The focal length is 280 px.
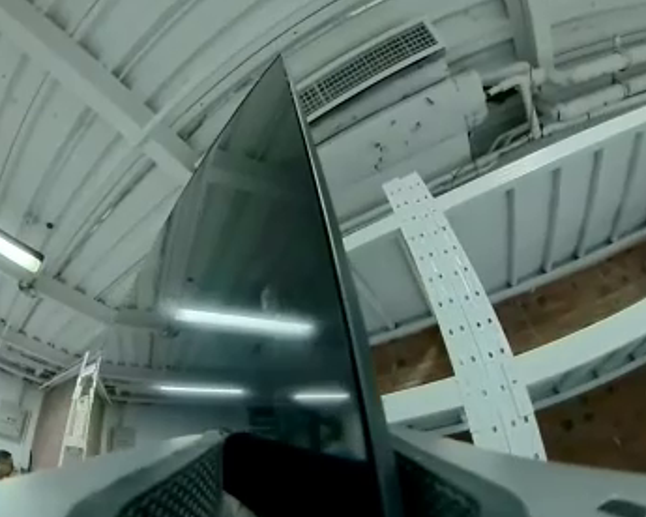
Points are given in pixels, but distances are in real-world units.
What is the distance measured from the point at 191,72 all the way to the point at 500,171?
1.393 metres

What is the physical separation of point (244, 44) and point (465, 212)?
1009mm

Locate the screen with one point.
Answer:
[251,315]

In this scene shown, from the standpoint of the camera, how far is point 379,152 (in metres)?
1.315

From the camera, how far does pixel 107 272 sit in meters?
2.114

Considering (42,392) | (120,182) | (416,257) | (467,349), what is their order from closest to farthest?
(467,349)
(416,257)
(120,182)
(42,392)

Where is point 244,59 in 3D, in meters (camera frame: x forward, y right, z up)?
(1.204, -0.352, 0.972)

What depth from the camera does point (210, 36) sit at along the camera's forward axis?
3.602ft

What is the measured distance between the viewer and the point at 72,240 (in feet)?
5.849

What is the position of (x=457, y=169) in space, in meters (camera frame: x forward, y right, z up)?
(1.385, 0.688, 0.461)

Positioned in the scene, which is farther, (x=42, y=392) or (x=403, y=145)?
(x=42, y=392)

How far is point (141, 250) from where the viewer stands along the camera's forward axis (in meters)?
2.002

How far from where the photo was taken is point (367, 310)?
102.6 centimetres

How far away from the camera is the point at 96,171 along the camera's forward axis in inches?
57.01

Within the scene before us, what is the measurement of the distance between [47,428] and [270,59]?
17.315ft

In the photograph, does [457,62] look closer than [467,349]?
No

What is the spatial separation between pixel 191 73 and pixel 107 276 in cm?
194.8

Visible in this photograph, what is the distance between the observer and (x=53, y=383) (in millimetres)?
3035
